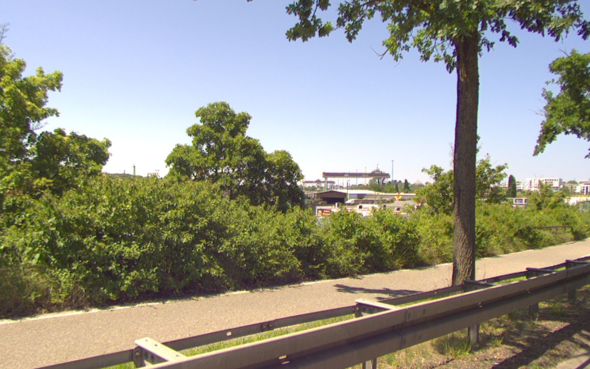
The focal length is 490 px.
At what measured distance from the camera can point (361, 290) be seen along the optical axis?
8054mm

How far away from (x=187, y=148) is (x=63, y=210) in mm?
10843

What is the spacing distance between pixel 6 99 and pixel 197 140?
878 centimetres

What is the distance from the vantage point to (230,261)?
7.81 m

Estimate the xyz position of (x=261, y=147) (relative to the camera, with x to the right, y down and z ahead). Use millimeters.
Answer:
(-1185, -1198, 16691)

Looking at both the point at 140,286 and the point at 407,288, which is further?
the point at 407,288

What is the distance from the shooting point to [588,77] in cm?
1598

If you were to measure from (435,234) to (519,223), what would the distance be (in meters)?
7.60

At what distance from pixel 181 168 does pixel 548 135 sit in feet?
36.1

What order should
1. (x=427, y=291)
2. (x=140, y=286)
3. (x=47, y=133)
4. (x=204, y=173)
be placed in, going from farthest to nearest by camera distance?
(x=204, y=173) → (x=427, y=291) → (x=47, y=133) → (x=140, y=286)

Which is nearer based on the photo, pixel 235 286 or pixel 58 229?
pixel 58 229

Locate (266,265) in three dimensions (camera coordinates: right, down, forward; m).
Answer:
(-0.47, 1.27, 7.99)

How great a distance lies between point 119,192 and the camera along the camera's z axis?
260 inches

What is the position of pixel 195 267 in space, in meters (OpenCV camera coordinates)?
(-1.45, 1.16, 6.95)

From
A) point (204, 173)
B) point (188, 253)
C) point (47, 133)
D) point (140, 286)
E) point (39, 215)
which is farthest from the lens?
point (204, 173)

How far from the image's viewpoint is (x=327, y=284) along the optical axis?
8418 mm

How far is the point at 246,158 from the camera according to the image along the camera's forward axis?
14803 mm

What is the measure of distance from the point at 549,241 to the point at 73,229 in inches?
833

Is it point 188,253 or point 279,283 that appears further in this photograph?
point 279,283

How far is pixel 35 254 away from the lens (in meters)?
5.54

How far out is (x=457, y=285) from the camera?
6521mm

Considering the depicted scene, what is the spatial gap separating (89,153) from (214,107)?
762cm

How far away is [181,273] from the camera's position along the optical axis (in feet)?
23.5
